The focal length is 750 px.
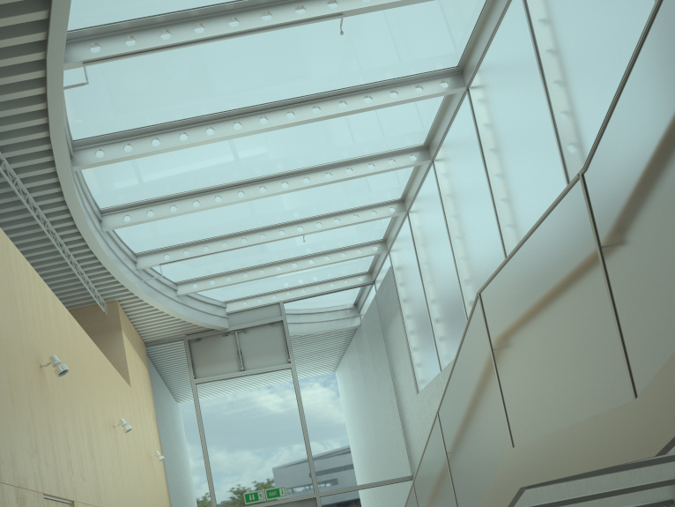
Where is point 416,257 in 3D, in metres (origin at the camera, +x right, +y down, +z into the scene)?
(1.24, 0.10, 12.19)

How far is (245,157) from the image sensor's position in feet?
32.2

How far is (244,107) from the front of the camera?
28.7 ft

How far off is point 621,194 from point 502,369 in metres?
1.69

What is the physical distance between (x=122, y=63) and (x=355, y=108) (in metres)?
2.65

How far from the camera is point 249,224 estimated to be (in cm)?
1177

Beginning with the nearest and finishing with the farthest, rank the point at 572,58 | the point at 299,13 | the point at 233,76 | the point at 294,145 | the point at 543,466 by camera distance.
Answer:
the point at 543,466 → the point at 572,58 → the point at 299,13 → the point at 233,76 → the point at 294,145

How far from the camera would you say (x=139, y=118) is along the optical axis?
27.4ft

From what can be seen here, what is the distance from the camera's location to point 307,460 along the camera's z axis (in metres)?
14.1

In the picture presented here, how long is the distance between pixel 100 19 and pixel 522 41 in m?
3.78

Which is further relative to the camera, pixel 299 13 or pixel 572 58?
pixel 299 13

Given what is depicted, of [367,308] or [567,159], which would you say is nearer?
[567,159]

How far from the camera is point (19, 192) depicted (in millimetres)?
8109

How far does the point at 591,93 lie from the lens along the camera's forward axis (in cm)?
650

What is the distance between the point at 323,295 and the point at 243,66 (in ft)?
25.7

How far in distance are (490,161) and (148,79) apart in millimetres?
3679

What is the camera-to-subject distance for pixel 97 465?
7509 millimetres

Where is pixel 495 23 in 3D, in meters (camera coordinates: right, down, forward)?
(1.56, -2.18, 8.23)

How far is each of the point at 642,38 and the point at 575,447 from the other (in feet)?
5.87

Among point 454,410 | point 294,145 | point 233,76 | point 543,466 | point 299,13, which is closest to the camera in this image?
point 543,466

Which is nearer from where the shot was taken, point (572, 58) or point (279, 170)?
point (572, 58)

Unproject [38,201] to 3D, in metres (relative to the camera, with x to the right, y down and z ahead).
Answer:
(-3.19, -0.53, 8.33)

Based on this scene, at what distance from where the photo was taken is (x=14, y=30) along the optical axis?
6019 millimetres
